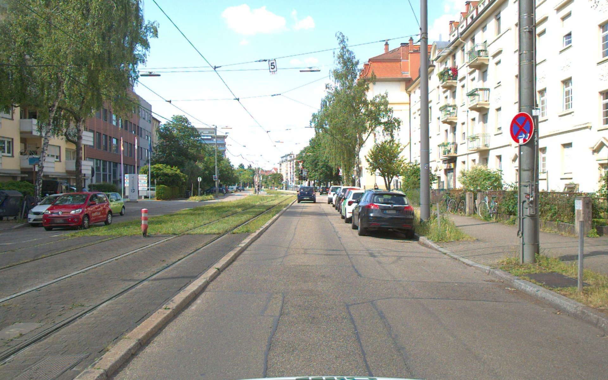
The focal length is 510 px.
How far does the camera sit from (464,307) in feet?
22.4

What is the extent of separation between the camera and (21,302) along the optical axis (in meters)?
6.86

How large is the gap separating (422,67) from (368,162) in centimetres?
5070

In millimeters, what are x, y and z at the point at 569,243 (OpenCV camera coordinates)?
(6486, 1327, 12719)

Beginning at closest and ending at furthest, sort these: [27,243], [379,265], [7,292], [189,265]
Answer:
1. [7,292]
2. [189,265]
3. [379,265]
4. [27,243]

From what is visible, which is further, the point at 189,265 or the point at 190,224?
the point at 190,224

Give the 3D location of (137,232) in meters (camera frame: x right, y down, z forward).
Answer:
(-5.50, 1.38, 16.37)

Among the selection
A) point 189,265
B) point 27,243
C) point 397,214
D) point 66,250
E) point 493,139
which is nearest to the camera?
point 189,265

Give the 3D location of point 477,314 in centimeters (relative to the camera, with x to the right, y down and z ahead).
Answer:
(214, 155, 652)

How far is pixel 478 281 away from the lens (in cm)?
886

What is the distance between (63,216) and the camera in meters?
20.1

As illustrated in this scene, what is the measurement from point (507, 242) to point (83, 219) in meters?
15.9

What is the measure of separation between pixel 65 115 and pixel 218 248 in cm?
2606

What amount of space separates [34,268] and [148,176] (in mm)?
54423

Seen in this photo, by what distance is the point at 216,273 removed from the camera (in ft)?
28.7

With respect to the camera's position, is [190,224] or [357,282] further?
[190,224]

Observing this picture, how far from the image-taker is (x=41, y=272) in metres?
9.21

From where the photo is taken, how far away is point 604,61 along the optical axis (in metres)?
23.5

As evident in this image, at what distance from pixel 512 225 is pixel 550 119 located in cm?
1397

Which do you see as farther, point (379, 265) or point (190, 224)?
point (190, 224)

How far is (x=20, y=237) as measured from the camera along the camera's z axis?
16484 millimetres

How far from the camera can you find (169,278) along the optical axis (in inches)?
330

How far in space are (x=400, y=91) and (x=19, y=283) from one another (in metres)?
64.3
